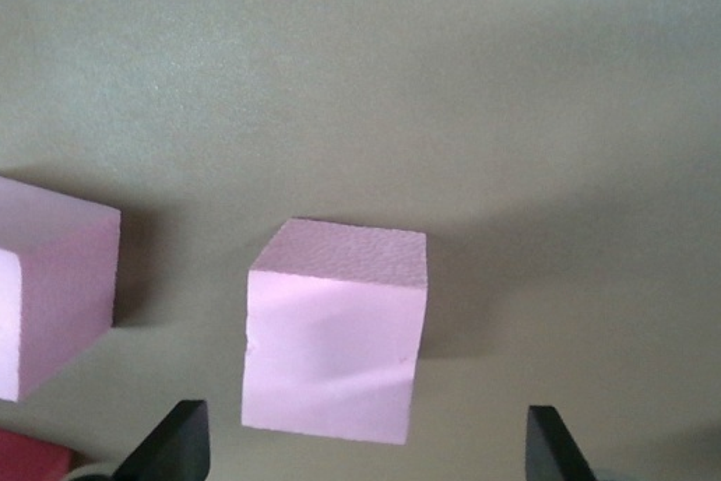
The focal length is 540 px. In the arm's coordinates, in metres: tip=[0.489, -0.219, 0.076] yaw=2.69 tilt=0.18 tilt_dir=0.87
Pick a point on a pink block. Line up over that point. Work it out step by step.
Pink block: at (337, 291)
Where the gripper would land: (375, 389)
Gap right in the picture ≈ -0.011 m
Gap up in the picture ≈ 0.037 m
Picture right, in the arm's axes = (cos(yaw), sin(yaw)) = (cos(2.69), sin(2.69)) = (-0.900, 0.436)
Picture up, in the arm's axes = (-sin(yaw), cos(yaw)) = (-0.436, -0.900)
Move = gap right * picture right + gap up * picture up = -0.011 * (-0.900, 0.436) + 0.037 * (-0.436, -0.900) = (-0.006, -0.038) m
Goal = tip + move = (0.489, -0.219) + (-0.006, -0.038) = (0.483, -0.257) m
Length of the move = sqrt((-0.006)^2 + (-0.038)^2) = 0.038 m
Lined up before the move (within 0.02 m)? 0.038 >= 0.02, so no
